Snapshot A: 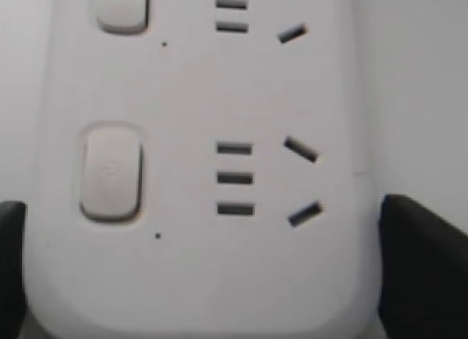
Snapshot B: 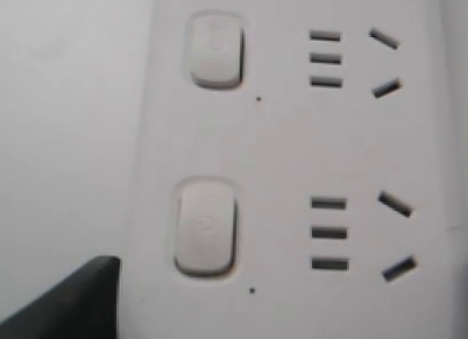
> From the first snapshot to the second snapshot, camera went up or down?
up
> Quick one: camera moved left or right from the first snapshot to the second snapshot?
left
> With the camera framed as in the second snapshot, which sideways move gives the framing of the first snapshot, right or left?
right
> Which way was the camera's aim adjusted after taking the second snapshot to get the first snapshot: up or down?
down
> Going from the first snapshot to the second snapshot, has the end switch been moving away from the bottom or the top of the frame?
the top
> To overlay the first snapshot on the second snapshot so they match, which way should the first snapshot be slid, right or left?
right
